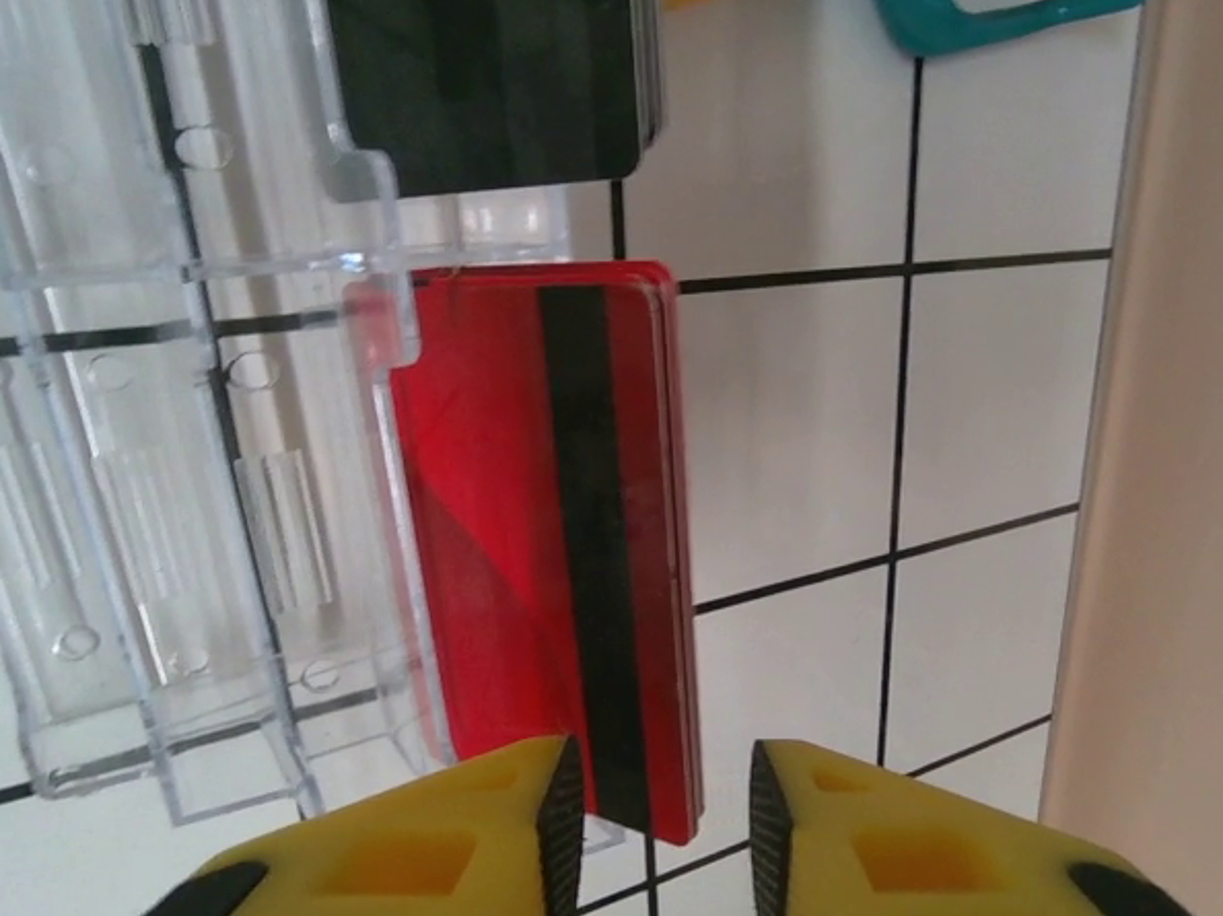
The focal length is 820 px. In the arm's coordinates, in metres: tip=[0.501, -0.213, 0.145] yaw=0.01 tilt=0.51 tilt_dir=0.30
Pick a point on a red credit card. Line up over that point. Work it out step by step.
Red credit card: pixel (538, 412)
Spot straight below the gripper: (560, 645)
Gap right in the picture ~ -0.001 m
Gap up in the picture ~ 0.035 m
Picture right, in the arm's axes = (cos(yaw), sin(yaw)) = (cos(0.01), sin(0.01)) = (1.000, 0.010)
Picture up, in the arm's axes = (-sin(yaw), cos(yaw)) = (-0.010, 1.000)
Move = gap right * picture right + gap up * picture up = -0.001 * (1.000, 0.010) + 0.035 * (-0.010, 1.000) = (-0.001, 0.035) m
Goal = tip + move = (0.501, -0.213) + (-0.001, 0.035) = (0.500, -0.178) m
Distance to move = sqrt((-0.001)**2 + 0.035**2) = 0.035 m
Lined up already (within 0.02 m)? 0.035 >= 0.02, so no
